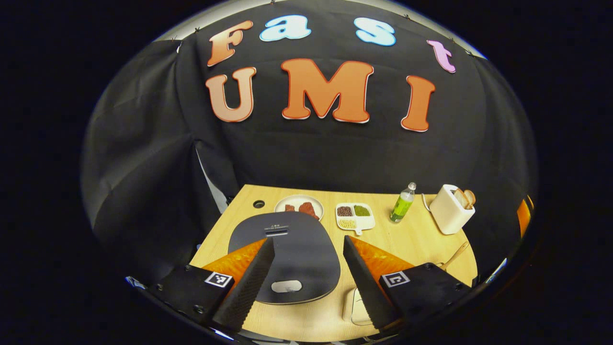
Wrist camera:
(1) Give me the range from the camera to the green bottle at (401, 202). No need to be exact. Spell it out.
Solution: Nineteen inches
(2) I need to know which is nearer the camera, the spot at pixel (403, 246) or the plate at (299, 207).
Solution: The spot at pixel (403, 246)
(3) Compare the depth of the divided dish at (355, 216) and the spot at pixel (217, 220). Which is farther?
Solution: The spot at pixel (217, 220)
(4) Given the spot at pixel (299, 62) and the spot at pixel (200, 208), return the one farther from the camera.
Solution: The spot at pixel (200, 208)
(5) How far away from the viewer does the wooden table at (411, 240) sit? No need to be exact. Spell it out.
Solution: Eighteen inches
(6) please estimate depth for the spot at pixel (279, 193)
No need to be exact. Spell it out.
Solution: Thirty inches
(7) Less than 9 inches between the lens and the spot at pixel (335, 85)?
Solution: No
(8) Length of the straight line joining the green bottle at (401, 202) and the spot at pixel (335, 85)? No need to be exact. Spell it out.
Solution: Twenty-two inches
